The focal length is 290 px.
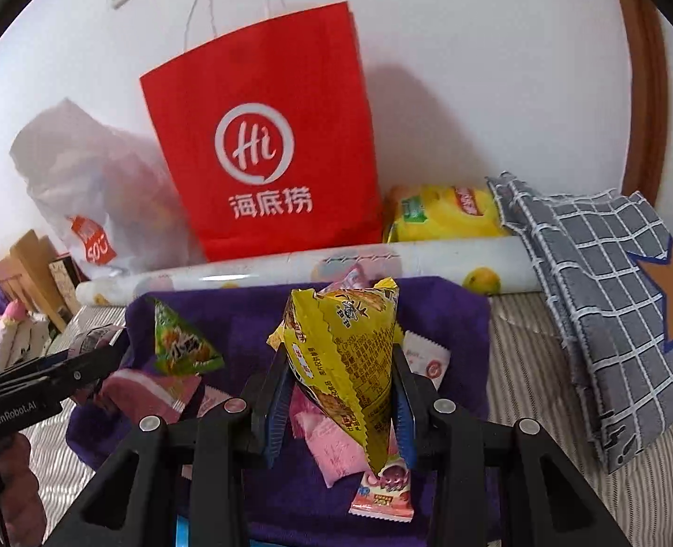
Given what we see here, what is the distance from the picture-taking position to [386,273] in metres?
0.252

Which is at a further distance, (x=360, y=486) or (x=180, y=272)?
(x=180, y=272)

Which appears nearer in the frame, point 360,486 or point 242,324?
point 360,486

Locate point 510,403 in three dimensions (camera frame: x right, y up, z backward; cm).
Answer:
(13.1, -9.7, -17.3)

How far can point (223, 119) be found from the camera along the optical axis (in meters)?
0.232

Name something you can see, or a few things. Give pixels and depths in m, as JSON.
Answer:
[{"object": "green packet", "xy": [184, 348], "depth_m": 0.226}, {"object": "yellow snack packet", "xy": [348, 362], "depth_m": 0.082}, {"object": "red bag", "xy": [264, 146], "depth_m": 0.248}]

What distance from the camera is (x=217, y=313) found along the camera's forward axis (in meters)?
0.276

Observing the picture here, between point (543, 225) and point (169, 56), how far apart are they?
513mm

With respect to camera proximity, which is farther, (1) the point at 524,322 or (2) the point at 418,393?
(1) the point at 524,322

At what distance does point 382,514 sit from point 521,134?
1.466ft

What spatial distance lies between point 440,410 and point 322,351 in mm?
39

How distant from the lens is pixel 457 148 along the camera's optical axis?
341mm

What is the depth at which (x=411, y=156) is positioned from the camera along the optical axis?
358mm

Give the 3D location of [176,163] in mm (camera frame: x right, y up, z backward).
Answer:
(-176, 122, -267)

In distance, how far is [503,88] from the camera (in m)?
0.276

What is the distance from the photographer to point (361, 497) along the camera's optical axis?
134mm

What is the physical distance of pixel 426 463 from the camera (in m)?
0.060

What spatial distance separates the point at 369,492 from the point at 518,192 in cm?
27.7
